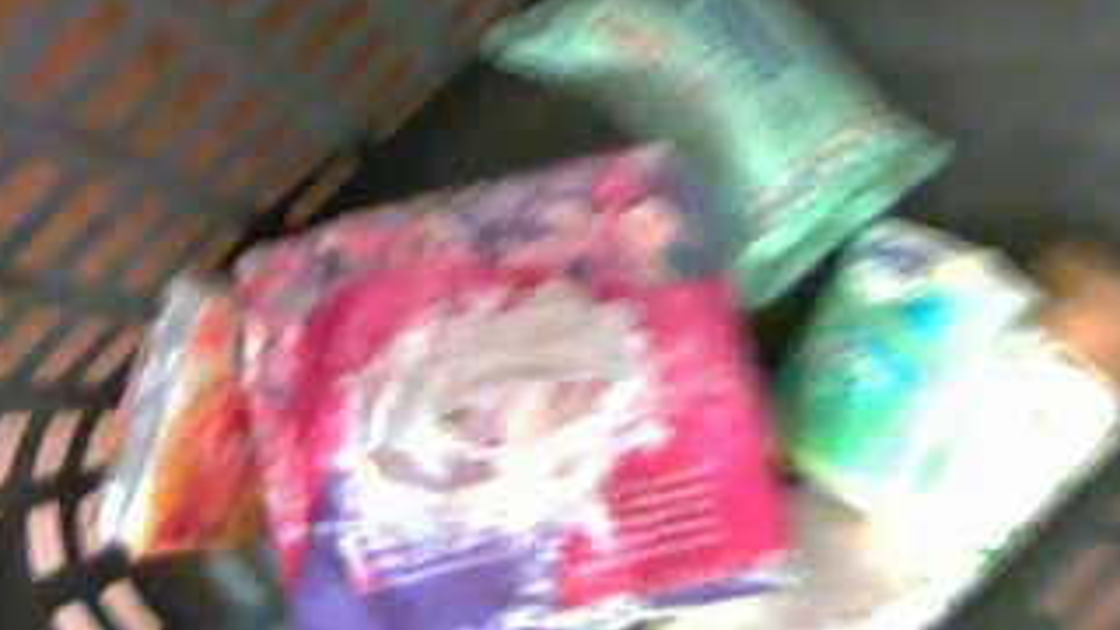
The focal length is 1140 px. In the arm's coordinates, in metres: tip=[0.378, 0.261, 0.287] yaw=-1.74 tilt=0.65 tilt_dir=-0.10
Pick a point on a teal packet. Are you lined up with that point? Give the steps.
Teal packet: at (673, 33)
Where the gripper would land if lowered straight down: (626, 455)
Gap right in the image ≈ 0.013 m
Gap up in the image ≈ 0.117 m
Image right, in the arm's axes = (cos(yaw), sin(yaw)) = (cos(-1.74), sin(-1.74)) = (-0.168, -0.986)
Image up, in the arm's axes = (-sin(yaw), cos(yaw)) = (0.986, -0.168)
Move = gap right × image right + gap up × image up = 0.013 × (-0.168, -0.986) + 0.117 × (0.986, -0.168) = (0.113, -0.032) m
New position = tip + move = (0.378, 0.261) + (0.113, -0.032) = (0.491, 0.229) m
Length of the move = √(0.113² + (-0.032)²) = 0.117 m
Lined up (within 0.02 m)? 0.117 ≥ 0.02, so no
